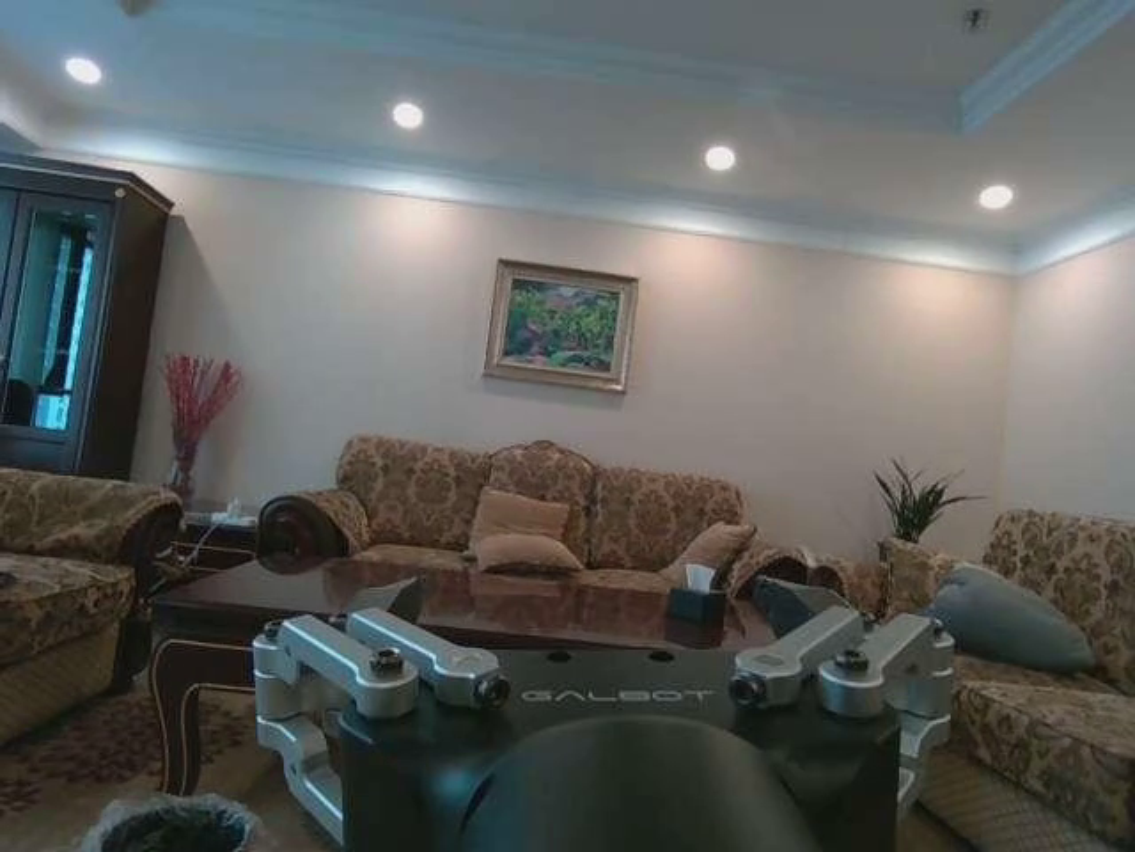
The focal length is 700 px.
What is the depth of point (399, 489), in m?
3.442
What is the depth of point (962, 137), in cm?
303.5
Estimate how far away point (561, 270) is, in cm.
385.0
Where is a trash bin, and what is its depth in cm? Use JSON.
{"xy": [169, 824], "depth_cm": 116.0}
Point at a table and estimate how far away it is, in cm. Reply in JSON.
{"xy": [446, 602], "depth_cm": 188.3}
